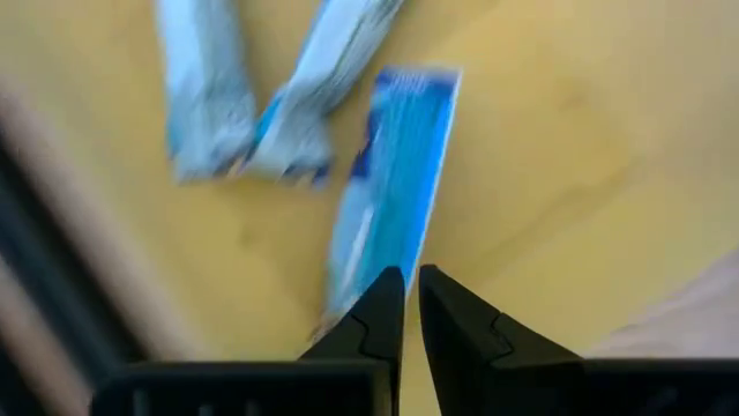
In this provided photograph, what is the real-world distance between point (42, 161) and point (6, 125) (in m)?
0.023

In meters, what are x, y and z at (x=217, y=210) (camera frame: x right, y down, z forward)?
(-0.074, -0.001, 0.178)

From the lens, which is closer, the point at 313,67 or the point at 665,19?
the point at 313,67

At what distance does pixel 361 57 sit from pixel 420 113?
0.055m

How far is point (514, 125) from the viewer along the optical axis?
17.4 cm

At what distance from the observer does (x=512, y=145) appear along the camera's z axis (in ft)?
0.572

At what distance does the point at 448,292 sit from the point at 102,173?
177 millimetres

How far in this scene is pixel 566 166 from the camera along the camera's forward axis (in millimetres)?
174

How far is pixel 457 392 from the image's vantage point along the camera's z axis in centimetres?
7.3

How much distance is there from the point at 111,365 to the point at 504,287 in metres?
0.195

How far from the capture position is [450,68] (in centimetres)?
17.3

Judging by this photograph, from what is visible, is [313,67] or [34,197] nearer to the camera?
[313,67]

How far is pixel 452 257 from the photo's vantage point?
17.7cm

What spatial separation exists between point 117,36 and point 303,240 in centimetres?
13.1

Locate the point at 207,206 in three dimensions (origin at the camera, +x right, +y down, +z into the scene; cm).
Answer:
(-7.9, -0.3, 17.8)

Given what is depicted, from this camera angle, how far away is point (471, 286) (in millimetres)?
176

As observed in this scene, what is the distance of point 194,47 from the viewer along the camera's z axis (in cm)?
14.1

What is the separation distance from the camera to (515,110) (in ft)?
0.571

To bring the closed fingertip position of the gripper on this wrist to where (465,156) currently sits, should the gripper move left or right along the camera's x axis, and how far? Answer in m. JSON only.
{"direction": "right", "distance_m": 0.034}

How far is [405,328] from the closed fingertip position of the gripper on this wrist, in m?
0.086

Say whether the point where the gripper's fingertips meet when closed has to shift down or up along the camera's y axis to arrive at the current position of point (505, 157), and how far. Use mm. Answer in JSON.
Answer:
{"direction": "up", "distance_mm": 44}

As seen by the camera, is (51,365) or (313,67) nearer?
(313,67)

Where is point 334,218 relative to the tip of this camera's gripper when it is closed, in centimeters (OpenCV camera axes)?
(-2.8, -1.6, 6.8)

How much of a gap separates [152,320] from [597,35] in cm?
25.2

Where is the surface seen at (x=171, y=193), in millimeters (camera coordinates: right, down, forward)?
(-96, -9, 177)
